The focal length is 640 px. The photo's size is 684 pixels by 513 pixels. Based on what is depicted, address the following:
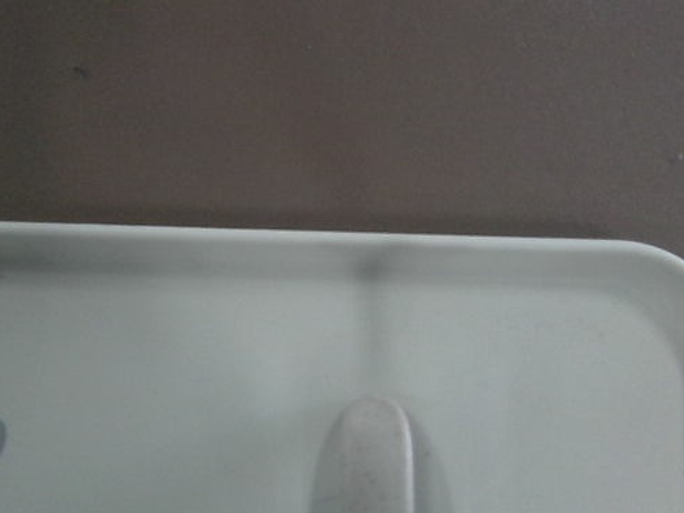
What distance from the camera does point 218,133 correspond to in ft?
0.56

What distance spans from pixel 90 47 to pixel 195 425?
10.4 centimetres

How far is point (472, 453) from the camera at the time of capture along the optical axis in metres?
0.17

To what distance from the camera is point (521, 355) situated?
6.67 inches

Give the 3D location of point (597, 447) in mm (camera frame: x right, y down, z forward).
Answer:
(66, 50, 169)

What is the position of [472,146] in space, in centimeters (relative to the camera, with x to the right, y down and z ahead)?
(3.6, -3.0, 17.7)

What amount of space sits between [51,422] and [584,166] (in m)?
0.16

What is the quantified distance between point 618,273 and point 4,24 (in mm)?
176

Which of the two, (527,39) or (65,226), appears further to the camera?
(527,39)

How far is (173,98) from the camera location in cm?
17.2

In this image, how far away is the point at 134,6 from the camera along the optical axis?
0.567ft

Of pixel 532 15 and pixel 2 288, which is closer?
pixel 2 288

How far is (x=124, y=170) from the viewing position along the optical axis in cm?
16.9

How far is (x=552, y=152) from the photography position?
17.9 cm

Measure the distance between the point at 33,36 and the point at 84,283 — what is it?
2.71 inches

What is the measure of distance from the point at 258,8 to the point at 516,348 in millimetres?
115

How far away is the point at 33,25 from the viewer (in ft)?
0.56

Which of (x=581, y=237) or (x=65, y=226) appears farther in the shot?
(x=581, y=237)

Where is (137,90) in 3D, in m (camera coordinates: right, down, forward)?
(-0.055, -0.045, 0.171)

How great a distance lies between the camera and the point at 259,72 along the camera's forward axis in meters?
0.17

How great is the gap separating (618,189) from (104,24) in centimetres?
14.8
